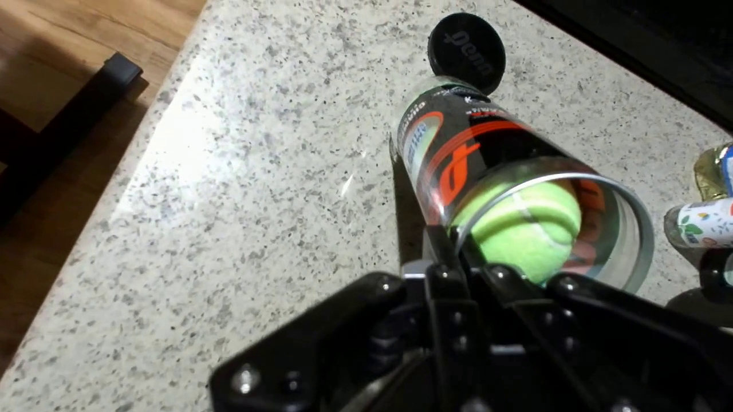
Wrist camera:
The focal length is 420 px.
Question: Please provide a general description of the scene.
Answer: A gripper reaches toward an open cylindrical can that lies on its side with a ball near its mouth. A round cap lies near the far end of the can, and several small items stand at the right edge. Part of a wooden floor is visible at the upper left.

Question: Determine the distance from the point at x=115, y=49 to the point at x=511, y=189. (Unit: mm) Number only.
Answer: 1253

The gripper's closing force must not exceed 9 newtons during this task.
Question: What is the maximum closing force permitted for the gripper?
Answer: 9 newtons

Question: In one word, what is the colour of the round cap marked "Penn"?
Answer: Black

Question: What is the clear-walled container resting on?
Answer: A speckled countertop

